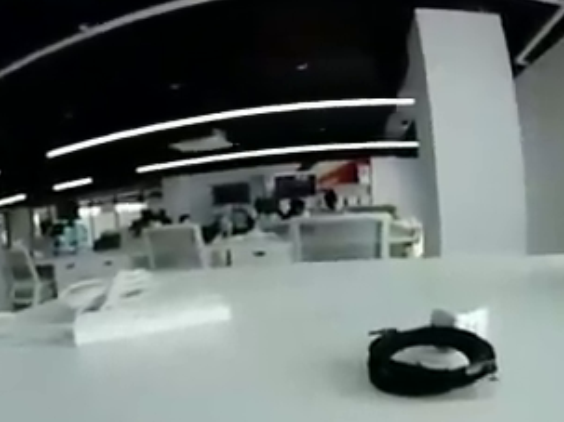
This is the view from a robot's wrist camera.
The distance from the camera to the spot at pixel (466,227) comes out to 2.50 m.
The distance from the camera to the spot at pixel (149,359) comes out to 0.38 m.
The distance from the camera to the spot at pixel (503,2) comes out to 2.38 m.
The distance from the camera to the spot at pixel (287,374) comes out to 0.32 m.
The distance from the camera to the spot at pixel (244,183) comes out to 4.80 m.
